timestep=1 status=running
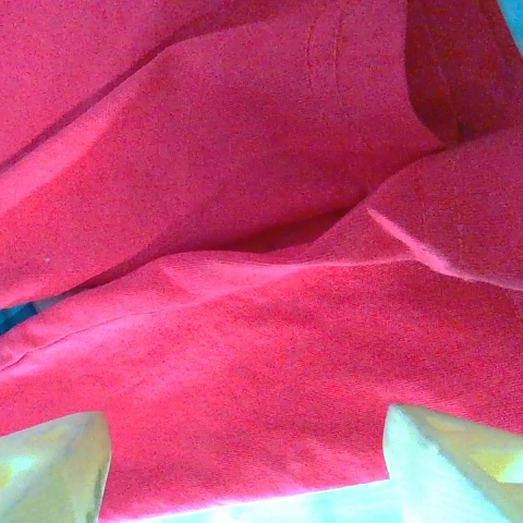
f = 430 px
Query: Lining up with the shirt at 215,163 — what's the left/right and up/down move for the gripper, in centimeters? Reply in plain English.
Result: Jog 0.9 centimetres to the left and 4.4 centimetres up.
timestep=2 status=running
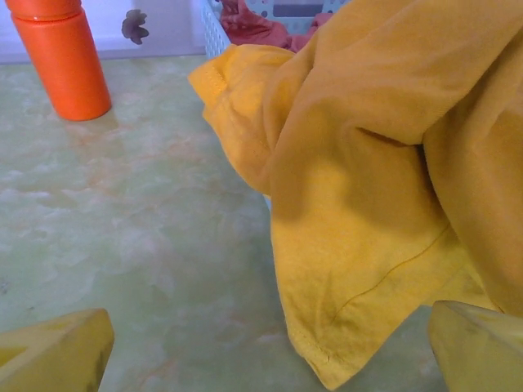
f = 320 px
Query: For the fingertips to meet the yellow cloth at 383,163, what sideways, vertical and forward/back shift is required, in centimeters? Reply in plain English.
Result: Head 4.2 centimetres to the right, 3.4 centimetres up and 4.1 centimetres forward.
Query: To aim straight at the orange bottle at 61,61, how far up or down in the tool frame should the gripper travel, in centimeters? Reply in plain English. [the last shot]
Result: Should be 6.4 centimetres up.
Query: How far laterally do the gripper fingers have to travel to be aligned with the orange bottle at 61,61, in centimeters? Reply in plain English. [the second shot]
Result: 16.9 centimetres to the left to line up with the orange bottle at 61,61.
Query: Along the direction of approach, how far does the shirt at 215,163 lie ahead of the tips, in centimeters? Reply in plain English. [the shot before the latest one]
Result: 6.6 centimetres from the fingertips.
